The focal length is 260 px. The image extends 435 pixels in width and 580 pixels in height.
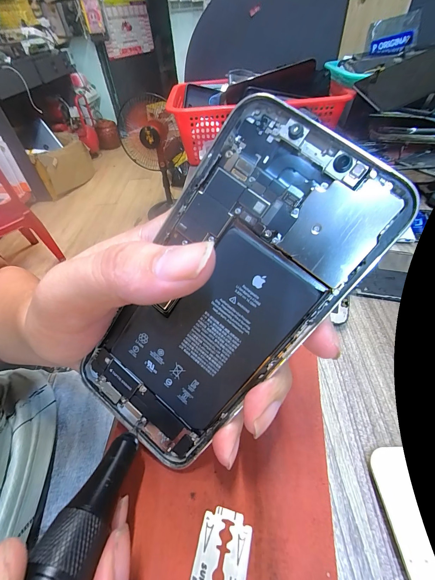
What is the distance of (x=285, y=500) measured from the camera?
0.119m

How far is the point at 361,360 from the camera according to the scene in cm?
20.5

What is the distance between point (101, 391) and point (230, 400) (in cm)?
7.2

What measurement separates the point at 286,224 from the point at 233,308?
1.59 inches

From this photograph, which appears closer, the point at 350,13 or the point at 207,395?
the point at 207,395

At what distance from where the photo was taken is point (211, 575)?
0.345 feet

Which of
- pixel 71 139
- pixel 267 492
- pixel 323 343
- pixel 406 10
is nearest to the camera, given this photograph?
pixel 323 343

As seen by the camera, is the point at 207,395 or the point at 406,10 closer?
the point at 207,395

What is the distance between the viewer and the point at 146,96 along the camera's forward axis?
1220 mm

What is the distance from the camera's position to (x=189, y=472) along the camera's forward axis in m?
0.129

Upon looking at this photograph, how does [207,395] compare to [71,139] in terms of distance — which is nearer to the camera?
[207,395]

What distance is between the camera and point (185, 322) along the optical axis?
4.66 inches

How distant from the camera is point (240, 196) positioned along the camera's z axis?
0.105 m

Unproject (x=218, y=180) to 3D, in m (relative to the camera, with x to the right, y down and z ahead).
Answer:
(0.000, -0.045, 0.107)

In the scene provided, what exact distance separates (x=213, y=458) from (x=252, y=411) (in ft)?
0.169

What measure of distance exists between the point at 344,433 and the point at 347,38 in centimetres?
67.4

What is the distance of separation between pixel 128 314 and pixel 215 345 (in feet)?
0.154

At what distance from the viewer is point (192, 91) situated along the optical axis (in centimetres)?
44.9

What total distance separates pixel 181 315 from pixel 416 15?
68.8 cm

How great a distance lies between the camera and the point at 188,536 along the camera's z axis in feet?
0.372

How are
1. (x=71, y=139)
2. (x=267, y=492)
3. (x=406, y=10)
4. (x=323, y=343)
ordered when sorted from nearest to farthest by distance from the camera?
1. (x=323, y=343)
2. (x=267, y=492)
3. (x=406, y=10)
4. (x=71, y=139)

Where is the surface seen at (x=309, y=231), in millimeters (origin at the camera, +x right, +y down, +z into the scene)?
(35, -22, 97)

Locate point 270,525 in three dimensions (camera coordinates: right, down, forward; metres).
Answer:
(0.024, 0.105, 0.114)
